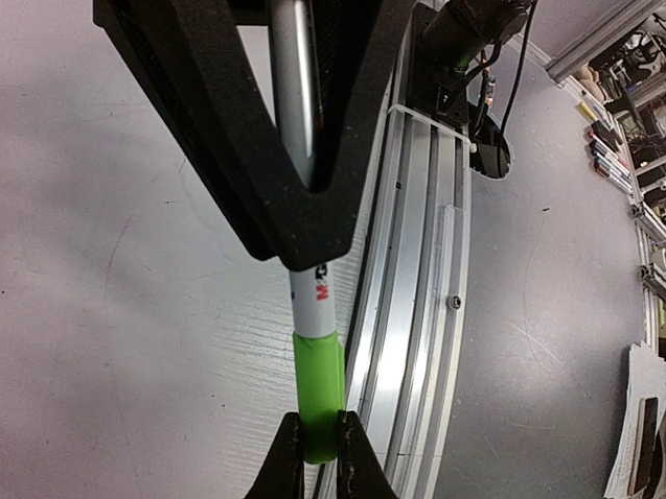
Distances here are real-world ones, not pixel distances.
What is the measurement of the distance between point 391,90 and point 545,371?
1.067ft

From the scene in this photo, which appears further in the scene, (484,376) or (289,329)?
(484,376)

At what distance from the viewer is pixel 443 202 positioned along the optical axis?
30.2 centimetres

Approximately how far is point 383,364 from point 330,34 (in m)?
0.22

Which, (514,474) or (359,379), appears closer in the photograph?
(359,379)

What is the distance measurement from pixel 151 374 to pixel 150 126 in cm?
17.7

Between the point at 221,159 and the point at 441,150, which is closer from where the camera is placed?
the point at 221,159

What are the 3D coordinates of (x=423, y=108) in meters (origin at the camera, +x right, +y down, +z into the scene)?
(0.090, -0.139, 0.324)

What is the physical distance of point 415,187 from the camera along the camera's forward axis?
0.30 m

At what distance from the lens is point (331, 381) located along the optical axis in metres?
0.08

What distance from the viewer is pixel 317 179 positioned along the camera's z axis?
68 mm

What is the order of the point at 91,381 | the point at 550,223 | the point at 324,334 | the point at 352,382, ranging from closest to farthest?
the point at 324,334, the point at 91,381, the point at 352,382, the point at 550,223

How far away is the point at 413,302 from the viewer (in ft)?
0.86

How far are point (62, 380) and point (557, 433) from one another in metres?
0.43

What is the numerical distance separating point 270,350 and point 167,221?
11.0cm

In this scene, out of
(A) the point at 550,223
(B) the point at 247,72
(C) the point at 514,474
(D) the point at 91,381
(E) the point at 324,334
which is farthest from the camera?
(A) the point at 550,223

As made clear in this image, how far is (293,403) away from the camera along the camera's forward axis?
22.0cm

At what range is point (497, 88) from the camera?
0.41 metres

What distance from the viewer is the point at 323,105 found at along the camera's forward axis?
0.225 feet

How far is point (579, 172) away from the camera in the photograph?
0.43 meters

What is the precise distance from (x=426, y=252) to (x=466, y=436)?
0.16 metres

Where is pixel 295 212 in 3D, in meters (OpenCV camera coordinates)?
(-0.007, -0.007, 0.064)

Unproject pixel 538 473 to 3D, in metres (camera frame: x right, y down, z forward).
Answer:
(0.206, 0.224, 0.266)
